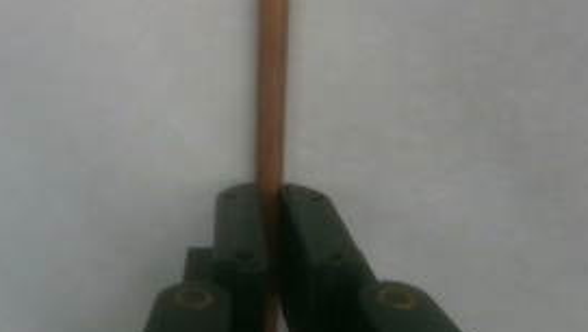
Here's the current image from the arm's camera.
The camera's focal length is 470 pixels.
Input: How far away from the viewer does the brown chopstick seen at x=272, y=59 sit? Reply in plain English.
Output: In this image, the depth of the brown chopstick seen at x=272, y=59 is roughly 106 millimetres.
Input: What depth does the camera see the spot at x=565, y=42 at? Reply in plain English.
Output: The picture puts the spot at x=565, y=42 at a depth of 117 millimetres.
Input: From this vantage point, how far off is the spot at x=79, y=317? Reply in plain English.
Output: Along the camera's viewing axis, the spot at x=79, y=317 is 106 millimetres out.
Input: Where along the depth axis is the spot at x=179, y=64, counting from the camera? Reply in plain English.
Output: The camera is separated from the spot at x=179, y=64 by 105 millimetres.
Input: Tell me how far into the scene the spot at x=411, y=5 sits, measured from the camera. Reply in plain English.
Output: Judging by eye, the spot at x=411, y=5 is 112 millimetres from the camera.
